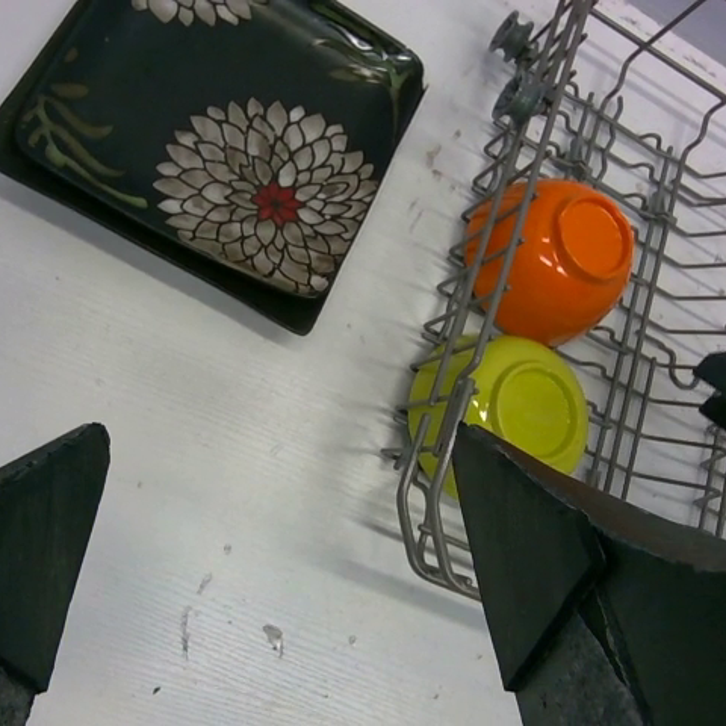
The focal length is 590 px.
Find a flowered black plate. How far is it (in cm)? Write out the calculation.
Position in the image: (226, 132)
Opposite edges: (59, 27), (372, 198)
Size in pixels = sqrt((372 - 59)^2 + (198 - 27)^2) = 357 px
Actual size: about 20.1 cm
Distance = focal length * actual size / size in pixels = 590 * 20.1 / 357 = 33.2 cm
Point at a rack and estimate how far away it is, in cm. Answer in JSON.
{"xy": [696, 185], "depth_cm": 47.9}
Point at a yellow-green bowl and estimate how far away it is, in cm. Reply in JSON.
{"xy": [528, 400], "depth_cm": 33.5}
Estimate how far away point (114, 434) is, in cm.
32.9
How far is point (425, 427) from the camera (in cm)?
31.9
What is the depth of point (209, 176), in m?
0.35
